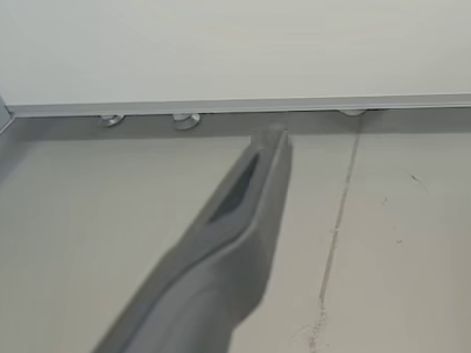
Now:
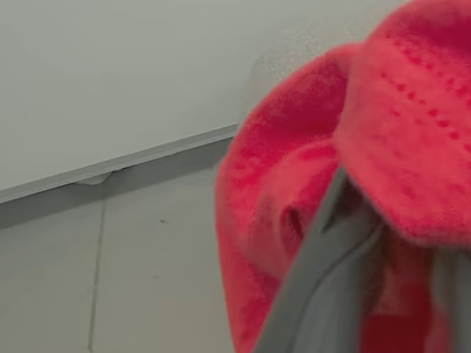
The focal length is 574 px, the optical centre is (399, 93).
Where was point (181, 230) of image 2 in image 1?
[431, 194]
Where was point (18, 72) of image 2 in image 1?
out of view
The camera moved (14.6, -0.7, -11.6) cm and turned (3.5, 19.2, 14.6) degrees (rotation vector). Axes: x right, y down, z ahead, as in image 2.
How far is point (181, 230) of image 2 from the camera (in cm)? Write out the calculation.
In image 1: (431, 194)
Lens distortion: small
Without the rotation = (431, 194) rotated by (-3.5, -19.2, -14.6) degrees = (266, 248)
Parallax in x = 266 - 181 = 85 px
Pixels from centre = 266 - 399 = -133 px
Depth = (focal length × move right - pixels from centre × move ahead) / parallax = (574 × 14.6 - (-133) × (-11.6)) / 85 = (8380.4 - 1542.8) / 85 = 6837.6 / 85 = 80.4 cm
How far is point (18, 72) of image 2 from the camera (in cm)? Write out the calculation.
In image 1: out of view, so can't triangulate
Estimated depth ≈ 69.8 cm
